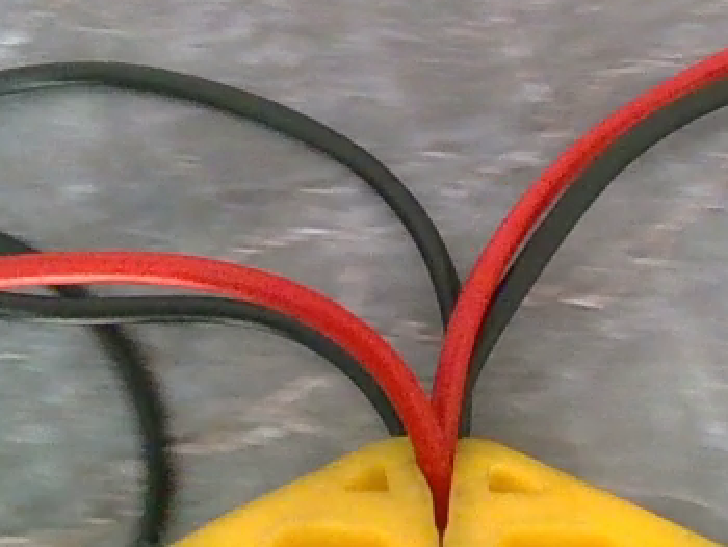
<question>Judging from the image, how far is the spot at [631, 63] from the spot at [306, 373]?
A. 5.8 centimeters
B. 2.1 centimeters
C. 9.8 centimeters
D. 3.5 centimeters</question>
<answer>A</answer>
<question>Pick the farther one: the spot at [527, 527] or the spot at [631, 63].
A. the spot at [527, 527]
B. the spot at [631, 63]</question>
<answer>B</answer>
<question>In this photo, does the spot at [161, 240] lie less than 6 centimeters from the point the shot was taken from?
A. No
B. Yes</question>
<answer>A</answer>
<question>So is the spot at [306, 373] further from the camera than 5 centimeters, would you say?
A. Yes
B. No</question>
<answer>A</answer>
